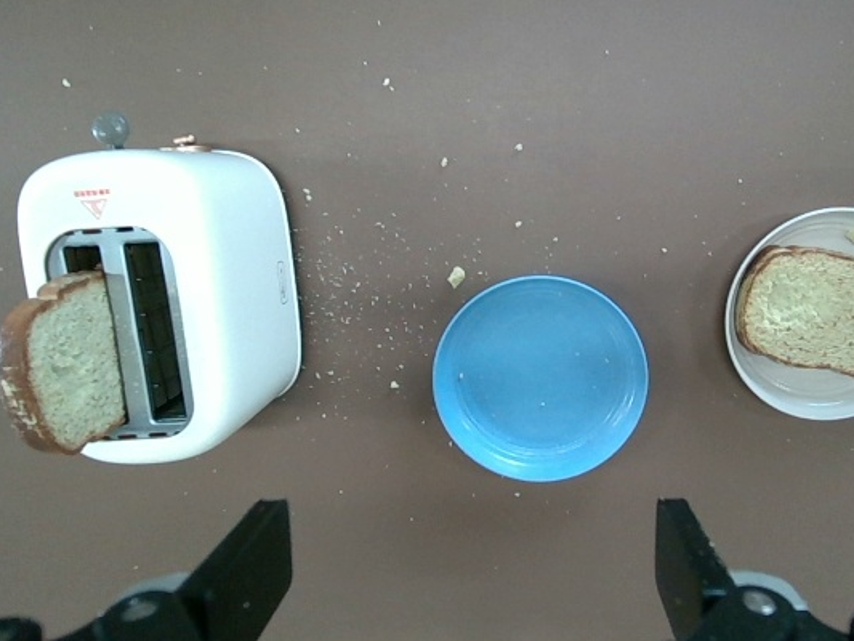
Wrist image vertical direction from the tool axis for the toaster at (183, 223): Up
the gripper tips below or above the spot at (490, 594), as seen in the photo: Above
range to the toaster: 41 centimetres
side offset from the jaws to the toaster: 21 centimetres to the left
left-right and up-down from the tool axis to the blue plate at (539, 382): 3 centimetres to the right, 7 centimetres down
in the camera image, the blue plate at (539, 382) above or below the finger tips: Above
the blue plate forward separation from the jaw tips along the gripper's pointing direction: 42 centimetres
